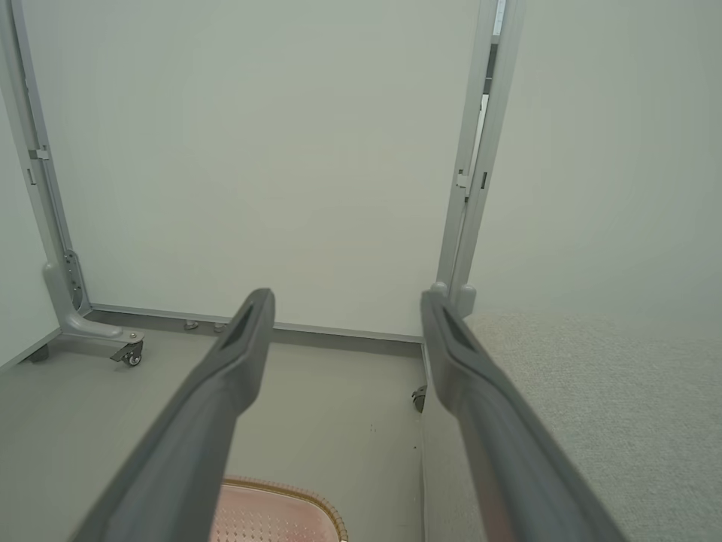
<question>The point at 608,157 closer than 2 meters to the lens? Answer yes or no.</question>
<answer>Yes.</answer>
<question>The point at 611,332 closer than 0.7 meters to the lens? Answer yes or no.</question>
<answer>Yes.</answer>
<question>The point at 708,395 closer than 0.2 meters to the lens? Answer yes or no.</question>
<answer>No.</answer>
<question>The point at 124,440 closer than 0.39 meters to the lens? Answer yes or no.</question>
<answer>No.</answer>
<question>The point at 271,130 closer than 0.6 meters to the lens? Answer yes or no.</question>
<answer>No.</answer>
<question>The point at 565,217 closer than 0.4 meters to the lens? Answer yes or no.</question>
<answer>No.</answer>
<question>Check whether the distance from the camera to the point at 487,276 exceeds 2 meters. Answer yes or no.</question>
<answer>No.</answer>
